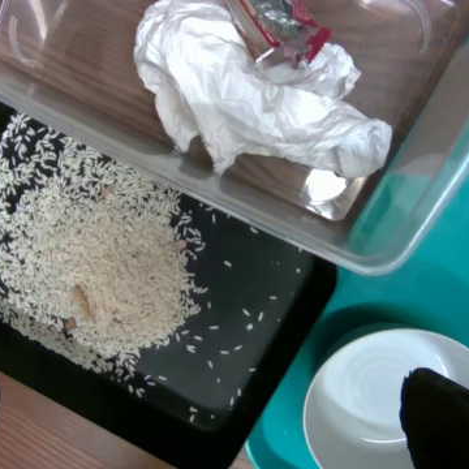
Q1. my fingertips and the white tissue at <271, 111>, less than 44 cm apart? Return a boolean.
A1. true

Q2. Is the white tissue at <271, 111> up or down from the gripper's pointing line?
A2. up

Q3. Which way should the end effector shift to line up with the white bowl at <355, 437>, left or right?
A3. right

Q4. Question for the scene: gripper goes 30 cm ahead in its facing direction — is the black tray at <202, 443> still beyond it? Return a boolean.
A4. false

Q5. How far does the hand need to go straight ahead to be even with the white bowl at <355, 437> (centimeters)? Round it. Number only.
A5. 14

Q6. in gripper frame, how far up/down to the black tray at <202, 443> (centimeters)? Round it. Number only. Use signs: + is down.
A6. 21

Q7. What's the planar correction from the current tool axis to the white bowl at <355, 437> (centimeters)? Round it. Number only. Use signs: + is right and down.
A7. [11, 20]

